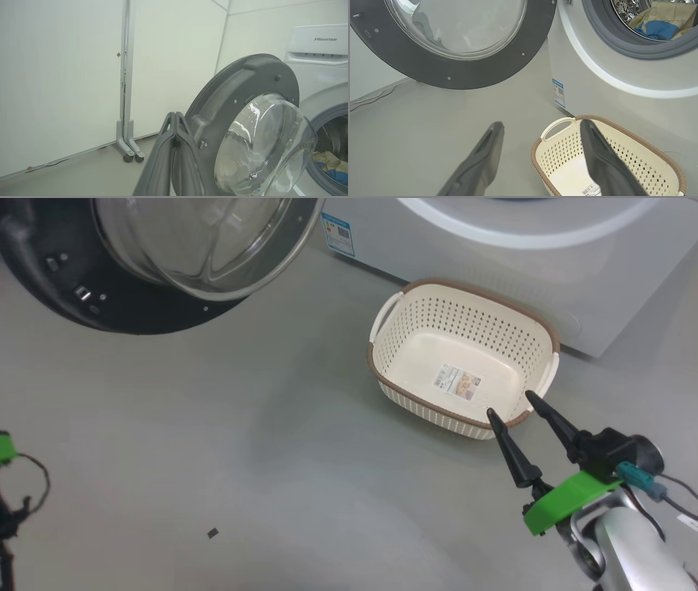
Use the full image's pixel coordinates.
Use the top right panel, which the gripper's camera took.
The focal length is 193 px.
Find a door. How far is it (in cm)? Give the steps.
Pixel: (410, 58)
Opposite edges: (350, 25), (551, 25)
Size in pixels = 551 − 350 = 201 px
Physical size ≈ 41.3 cm
Distance = focal length × physical size ÷ size in pixels = 193 × 41.3 ÷ 201 = 39.7 cm
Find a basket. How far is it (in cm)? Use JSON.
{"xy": [653, 172], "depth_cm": 41.6}
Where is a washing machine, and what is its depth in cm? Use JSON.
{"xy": [644, 117], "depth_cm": 42.9}
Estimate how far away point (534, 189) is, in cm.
50.7
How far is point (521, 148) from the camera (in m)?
0.628
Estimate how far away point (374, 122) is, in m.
0.876
